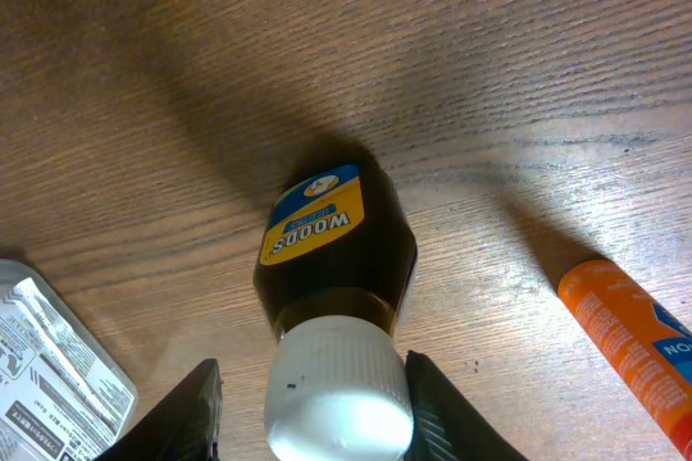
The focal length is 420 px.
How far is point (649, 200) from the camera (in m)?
0.170
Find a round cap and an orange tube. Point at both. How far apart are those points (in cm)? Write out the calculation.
Round cap: at (338, 405), depth ≈ 7.6 cm
Orange tube: at (656, 354), depth ≈ 14.1 cm
Gap across the image ≈ 11.6 cm
Depth gap = 14.1 - 7.6 = 6.5 cm
Straight-line distance = sqrt(gap across the image^2 + depth gap^2) = sqrt(11.6^2 + 6.5^2) = 13.3 cm
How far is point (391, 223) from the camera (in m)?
0.120
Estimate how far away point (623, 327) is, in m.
0.154
